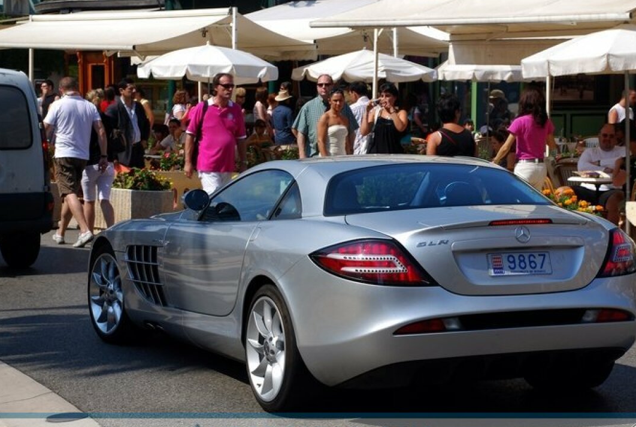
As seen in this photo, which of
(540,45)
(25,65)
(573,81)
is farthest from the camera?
(25,65)

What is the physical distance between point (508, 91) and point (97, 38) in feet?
36.9

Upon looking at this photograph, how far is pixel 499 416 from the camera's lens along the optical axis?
21.3 ft

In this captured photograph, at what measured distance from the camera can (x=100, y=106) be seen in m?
17.9

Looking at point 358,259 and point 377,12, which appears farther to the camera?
point 377,12

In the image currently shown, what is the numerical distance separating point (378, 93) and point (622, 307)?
13168 mm

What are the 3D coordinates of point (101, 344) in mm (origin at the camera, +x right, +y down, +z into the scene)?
(-1542, 932, 8800)

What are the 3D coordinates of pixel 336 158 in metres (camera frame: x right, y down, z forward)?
(0.11, -0.33, 7.36)

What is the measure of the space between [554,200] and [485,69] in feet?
32.5

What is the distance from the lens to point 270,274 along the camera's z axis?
648 centimetres

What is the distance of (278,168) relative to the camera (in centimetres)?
734

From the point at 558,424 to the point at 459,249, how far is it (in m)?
1.09

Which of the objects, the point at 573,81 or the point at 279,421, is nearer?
the point at 279,421

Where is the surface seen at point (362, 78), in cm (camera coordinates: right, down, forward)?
(77, -232, 2119)

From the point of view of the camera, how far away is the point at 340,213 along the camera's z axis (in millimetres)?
6538

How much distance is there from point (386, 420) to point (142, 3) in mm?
28785

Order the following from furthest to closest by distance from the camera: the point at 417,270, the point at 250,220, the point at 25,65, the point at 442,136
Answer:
1. the point at 25,65
2. the point at 442,136
3. the point at 250,220
4. the point at 417,270

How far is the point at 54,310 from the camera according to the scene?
10.3m

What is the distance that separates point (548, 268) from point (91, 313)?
13.1ft

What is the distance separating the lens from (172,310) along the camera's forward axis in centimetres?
776

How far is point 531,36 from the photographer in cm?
1791

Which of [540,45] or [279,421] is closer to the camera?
[279,421]

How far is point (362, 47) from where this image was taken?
885 inches
